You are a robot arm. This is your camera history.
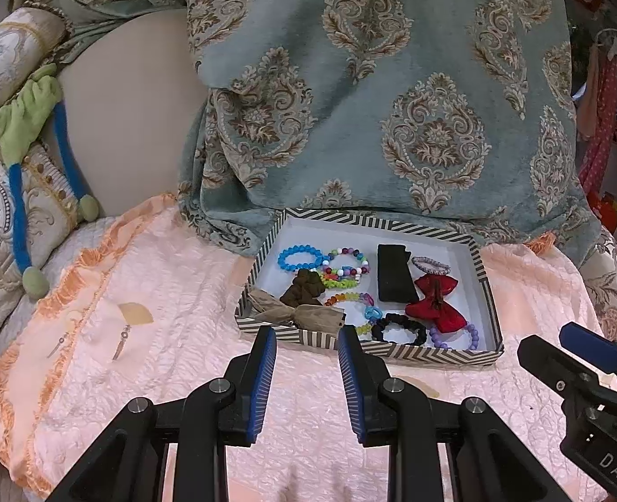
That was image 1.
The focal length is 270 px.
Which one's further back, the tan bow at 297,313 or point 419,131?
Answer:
Point 419,131.
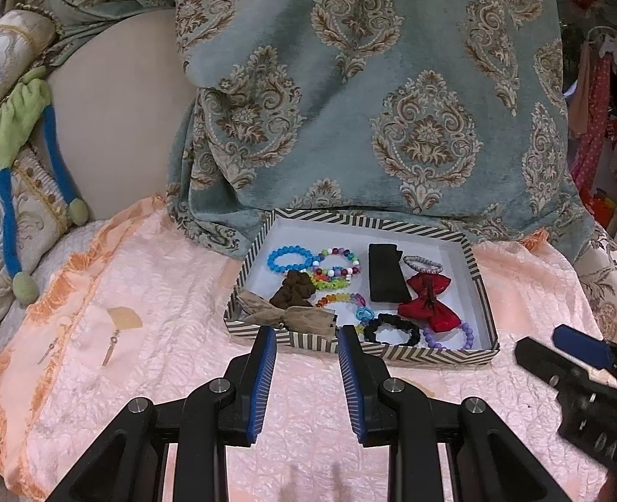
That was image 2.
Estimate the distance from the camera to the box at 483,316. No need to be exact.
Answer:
306 mm.
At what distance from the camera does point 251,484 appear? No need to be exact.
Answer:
176 mm.
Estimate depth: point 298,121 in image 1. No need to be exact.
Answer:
430 mm.
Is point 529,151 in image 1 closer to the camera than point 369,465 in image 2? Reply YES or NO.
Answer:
NO.
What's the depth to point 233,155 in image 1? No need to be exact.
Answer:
417 mm.
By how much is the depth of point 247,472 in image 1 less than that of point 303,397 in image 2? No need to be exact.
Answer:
64 mm.
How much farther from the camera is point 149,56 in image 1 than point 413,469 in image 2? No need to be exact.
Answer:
367 mm.
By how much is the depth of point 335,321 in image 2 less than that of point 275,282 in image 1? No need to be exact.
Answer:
89 mm.
